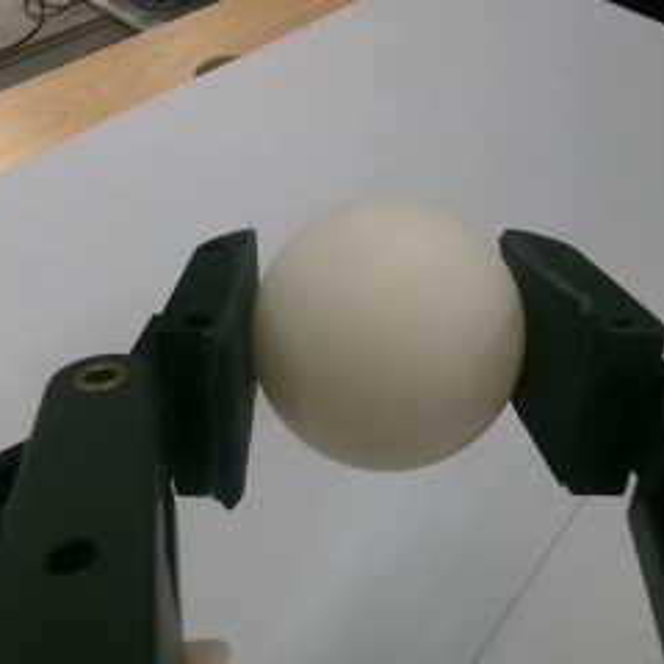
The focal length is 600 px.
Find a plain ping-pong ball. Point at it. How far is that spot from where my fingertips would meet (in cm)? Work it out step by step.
Where the fingertips would meet: pixel (366, 306), depth ~ 10.8 cm
Plain ping-pong ball: pixel (385, 336), depth ~ 9.0 cm
Forward = object depth - fingertip depth = 9.0 - 10.8 = -1.8 cm
Right of the fingertips ~ 0.2 cm
Down from the fingertips ~ 0.5 cm
Straight-line distance = sqrt(forward**2 + right**2 + down**2) = sqrt((-1.8)**2 + 0.2**2 + 0.5**2) = 1.9 cm
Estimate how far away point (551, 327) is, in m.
0.093
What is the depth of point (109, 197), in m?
0.294
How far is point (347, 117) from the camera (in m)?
0.347
